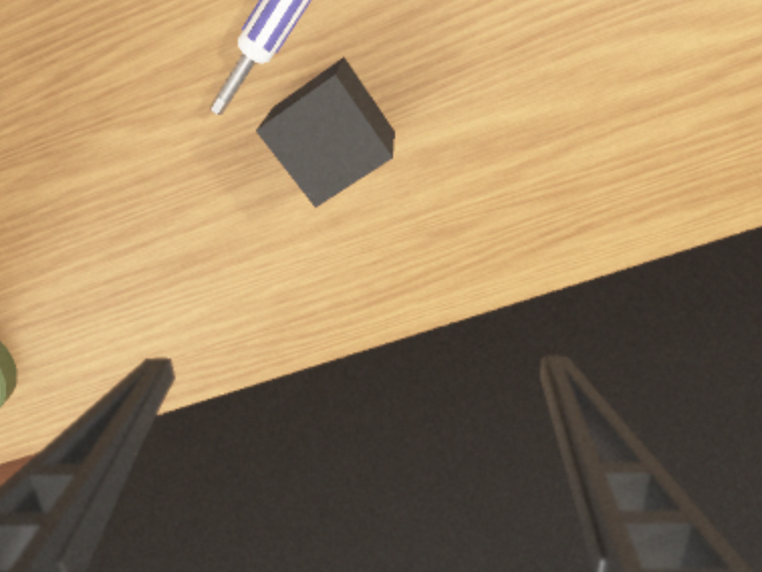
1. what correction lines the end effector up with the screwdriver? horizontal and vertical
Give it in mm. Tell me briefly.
Approximately 69 millimeters left and 18 millimeters up.
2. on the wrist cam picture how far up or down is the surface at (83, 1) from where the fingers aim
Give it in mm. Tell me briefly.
Move 24 millimeters up.
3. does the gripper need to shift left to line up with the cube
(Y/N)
Y
